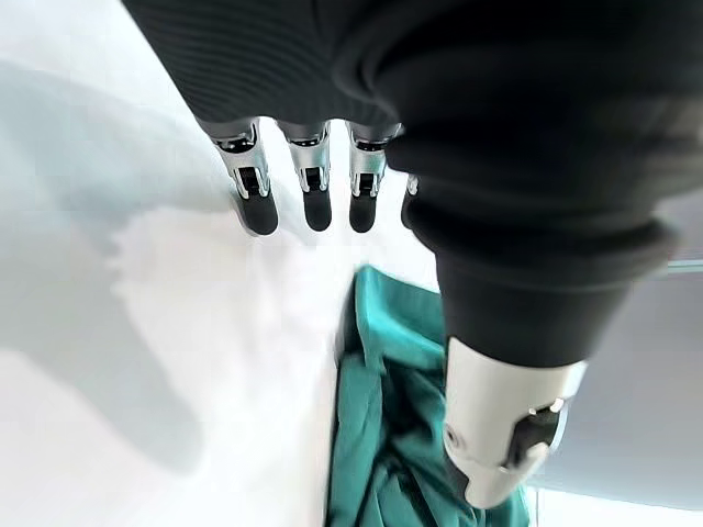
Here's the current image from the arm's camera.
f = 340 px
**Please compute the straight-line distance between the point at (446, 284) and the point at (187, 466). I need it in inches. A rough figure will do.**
Close to 4 in.

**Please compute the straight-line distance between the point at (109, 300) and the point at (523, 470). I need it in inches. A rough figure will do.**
Close to 5 in.

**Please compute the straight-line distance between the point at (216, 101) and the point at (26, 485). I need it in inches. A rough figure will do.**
Close to 4 in.

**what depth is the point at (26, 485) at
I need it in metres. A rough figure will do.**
Estimated at 0.08 m.

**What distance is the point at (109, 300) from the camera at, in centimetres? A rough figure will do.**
Roughly 9 cm.

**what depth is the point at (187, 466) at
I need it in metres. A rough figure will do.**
About 0.11 m.

